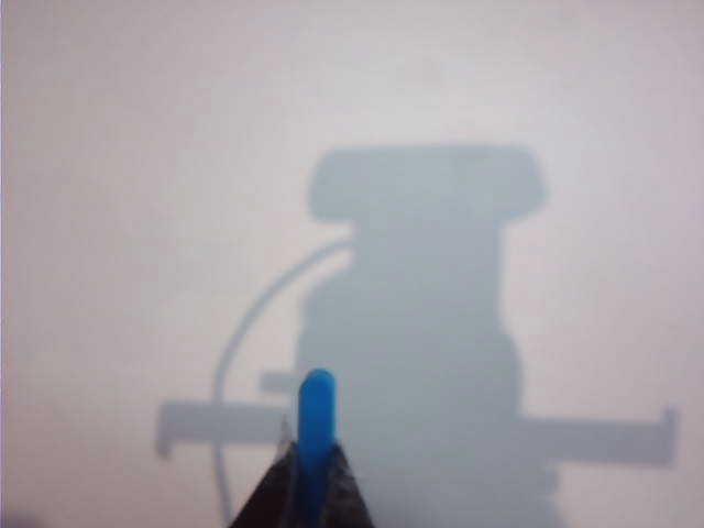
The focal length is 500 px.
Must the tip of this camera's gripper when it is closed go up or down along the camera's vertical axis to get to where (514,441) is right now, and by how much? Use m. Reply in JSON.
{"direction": "down", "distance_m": 0.025}

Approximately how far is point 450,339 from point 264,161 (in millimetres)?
95

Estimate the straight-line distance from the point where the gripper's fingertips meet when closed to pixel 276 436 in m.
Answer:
0.094

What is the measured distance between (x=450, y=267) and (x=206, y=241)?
9.2 centimetres

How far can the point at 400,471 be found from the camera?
0.178 metres

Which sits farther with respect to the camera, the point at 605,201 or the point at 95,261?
the point at 95,261

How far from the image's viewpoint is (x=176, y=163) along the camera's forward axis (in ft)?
0.631

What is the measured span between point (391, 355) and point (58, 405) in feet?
0.427

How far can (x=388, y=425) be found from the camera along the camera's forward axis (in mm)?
179

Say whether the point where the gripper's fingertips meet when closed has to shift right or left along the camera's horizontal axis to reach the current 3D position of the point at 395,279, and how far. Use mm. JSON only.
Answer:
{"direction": "right", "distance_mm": 22}

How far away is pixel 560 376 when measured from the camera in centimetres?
17.2

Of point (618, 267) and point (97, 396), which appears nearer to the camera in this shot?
point (618, 267)

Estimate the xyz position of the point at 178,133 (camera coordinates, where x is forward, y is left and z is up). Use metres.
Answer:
(0.193, 0.069, 0.049)

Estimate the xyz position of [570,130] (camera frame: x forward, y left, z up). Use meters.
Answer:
(0.174, -0.074, 0.046)

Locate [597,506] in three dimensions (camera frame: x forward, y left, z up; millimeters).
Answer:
(170, -81, -83)

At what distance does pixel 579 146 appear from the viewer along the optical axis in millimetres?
174

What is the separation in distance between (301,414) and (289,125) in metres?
0.125

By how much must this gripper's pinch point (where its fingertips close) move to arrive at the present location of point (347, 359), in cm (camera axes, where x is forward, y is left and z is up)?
(8.6, -0.5, 0.2)

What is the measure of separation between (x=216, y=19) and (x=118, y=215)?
8.4 centimetres

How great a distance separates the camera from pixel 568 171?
0.571ft

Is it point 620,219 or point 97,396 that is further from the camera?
point 97,396

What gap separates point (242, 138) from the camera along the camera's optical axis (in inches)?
7.45

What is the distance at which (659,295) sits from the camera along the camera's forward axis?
0.169 meters

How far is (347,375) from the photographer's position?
18.1cm

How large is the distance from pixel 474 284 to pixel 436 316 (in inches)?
0.70
